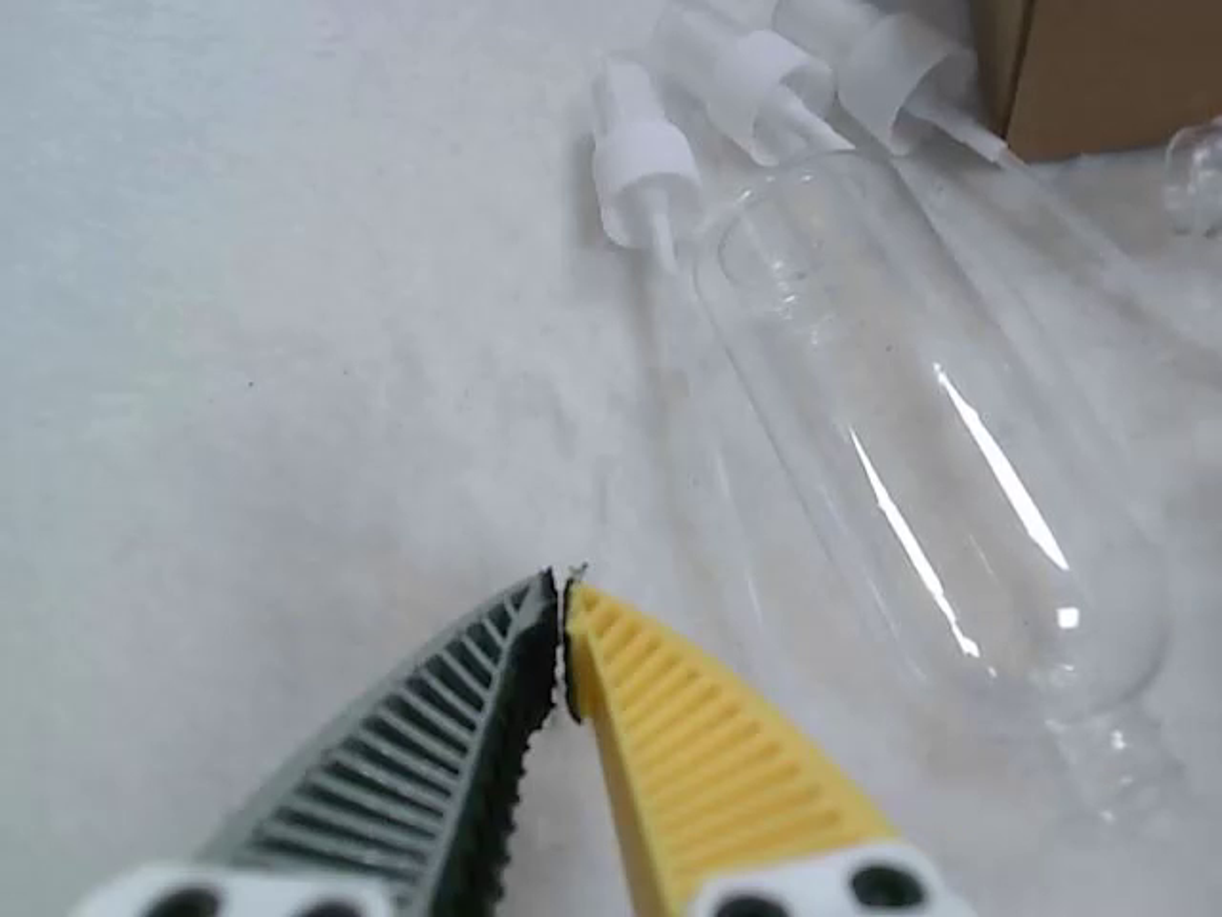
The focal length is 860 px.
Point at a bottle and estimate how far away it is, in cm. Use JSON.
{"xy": [957, 488], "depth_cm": 15.6}
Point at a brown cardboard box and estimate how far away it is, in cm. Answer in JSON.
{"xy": [1051, 100], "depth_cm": 15.8}
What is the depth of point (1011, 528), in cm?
15.1
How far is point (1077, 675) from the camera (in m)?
0.141
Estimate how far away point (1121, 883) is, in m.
0.129
